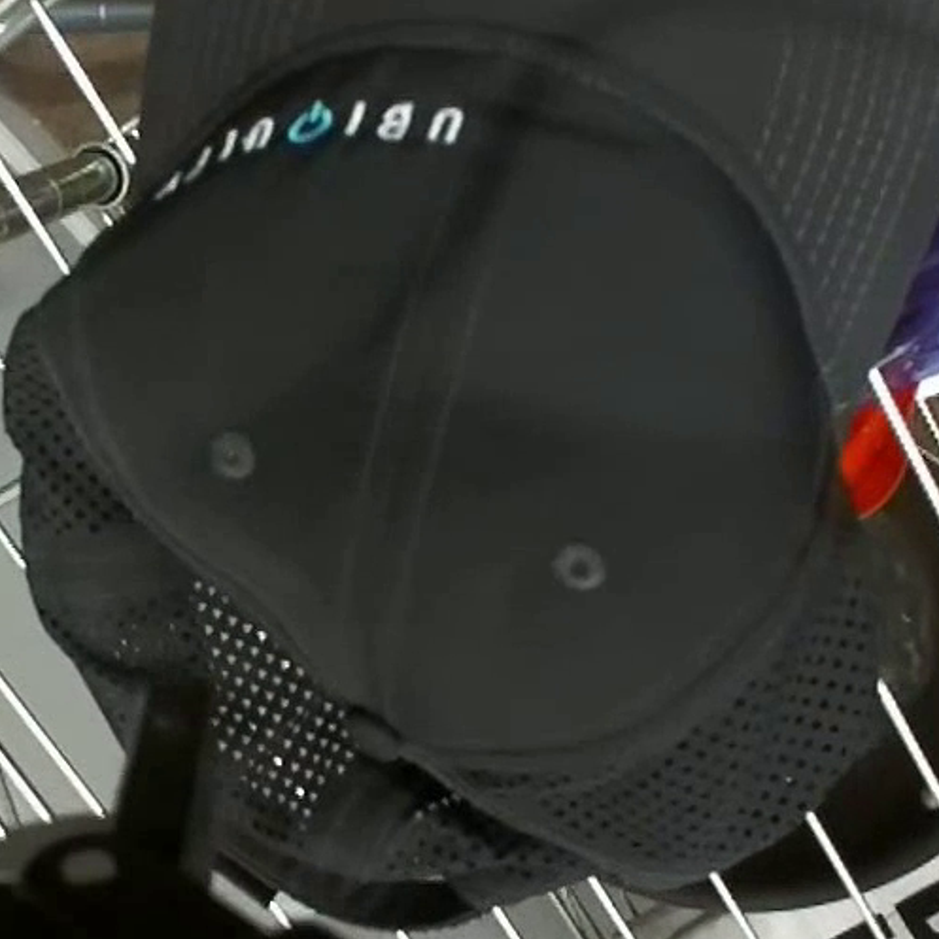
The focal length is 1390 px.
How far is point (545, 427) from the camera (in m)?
0.229
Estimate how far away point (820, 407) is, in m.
0.228
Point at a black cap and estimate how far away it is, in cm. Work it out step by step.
Location: (443, 365)
Edge pixels: (42, 304), (833, 432)
Apparent size = sqrt((833 - 42)**2 + (432 - 304)**2) = 801 px
True size ~ 14.1 cm
Depth = focal length * true size / apparent size = 1390 * 14.1 / 801 = 24.5 cm
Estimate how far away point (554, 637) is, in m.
0.243
